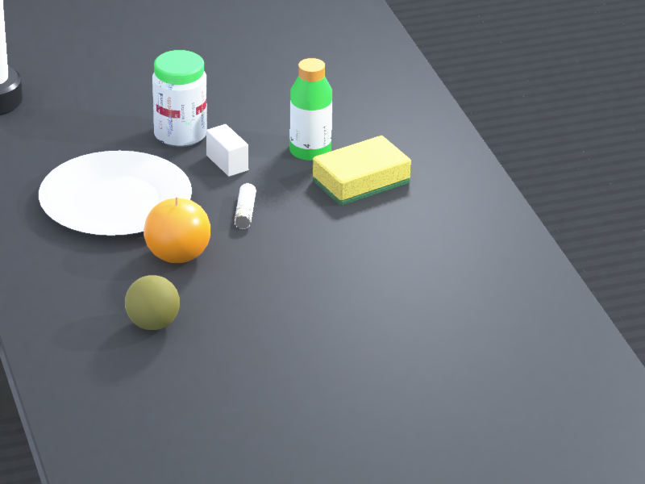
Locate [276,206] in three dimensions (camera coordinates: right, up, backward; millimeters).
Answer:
(-52, 40, -2490)

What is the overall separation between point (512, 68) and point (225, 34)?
1689mm

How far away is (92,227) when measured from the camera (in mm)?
2427

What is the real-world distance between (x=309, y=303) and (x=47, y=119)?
0.478 metres

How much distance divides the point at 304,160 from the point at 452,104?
220mm

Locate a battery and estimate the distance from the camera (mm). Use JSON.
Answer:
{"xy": [245, 206], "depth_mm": 2457}

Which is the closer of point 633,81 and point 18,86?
point 18,86

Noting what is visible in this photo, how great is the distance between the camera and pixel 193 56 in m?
2.562

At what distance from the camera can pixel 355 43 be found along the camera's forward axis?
2.795 meters

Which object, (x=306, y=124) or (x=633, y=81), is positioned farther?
(x=633, y=81)

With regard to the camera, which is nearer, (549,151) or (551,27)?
(549,151)

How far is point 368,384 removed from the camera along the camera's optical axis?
7.315 ft

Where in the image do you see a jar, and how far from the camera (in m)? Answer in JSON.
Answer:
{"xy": [179, 98], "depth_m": 2.543}

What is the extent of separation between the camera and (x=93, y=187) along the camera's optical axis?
8.226ft

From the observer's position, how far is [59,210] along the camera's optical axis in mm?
2454

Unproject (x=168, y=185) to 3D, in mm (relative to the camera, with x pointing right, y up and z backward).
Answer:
(-175, 63, -2502)

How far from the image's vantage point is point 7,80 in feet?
8.654

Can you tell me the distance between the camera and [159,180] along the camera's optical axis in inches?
98.97

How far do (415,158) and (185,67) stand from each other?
0.288m
